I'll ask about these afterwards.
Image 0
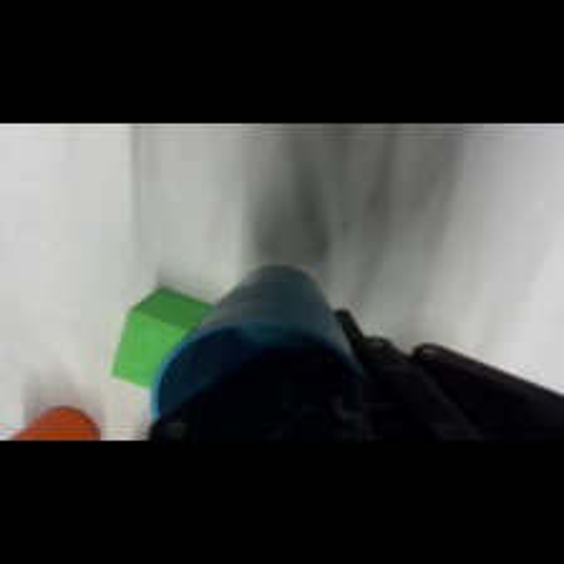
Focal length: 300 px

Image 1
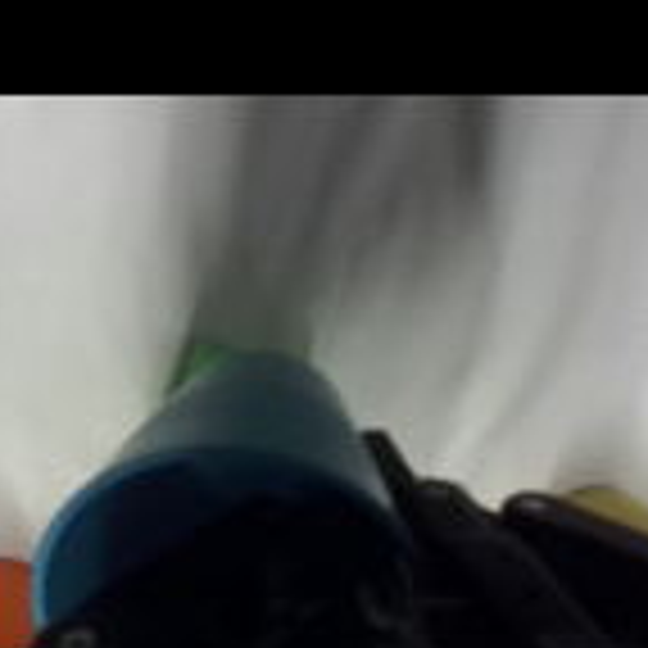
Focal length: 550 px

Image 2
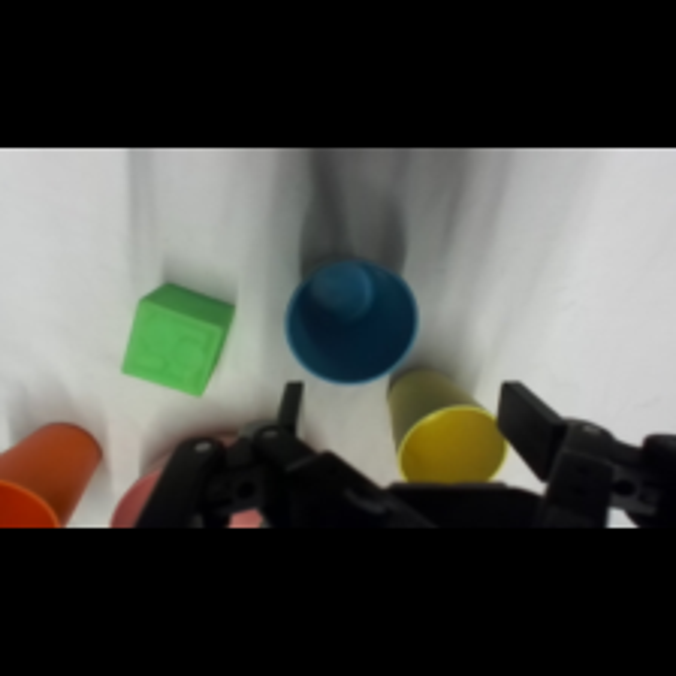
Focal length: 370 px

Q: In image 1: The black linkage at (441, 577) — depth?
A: 96mm
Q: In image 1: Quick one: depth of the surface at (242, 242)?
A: 245mm
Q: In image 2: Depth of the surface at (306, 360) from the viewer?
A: 241mm
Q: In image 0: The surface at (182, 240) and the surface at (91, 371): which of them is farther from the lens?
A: the surface at (91, 371)
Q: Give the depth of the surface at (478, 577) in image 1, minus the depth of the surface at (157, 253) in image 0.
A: -159mm
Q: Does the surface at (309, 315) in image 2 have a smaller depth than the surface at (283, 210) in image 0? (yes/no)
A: no
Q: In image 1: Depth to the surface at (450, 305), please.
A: 262mm
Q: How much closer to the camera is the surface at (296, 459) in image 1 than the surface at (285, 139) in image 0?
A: 120mm
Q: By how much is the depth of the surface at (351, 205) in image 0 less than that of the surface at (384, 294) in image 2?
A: 45mm
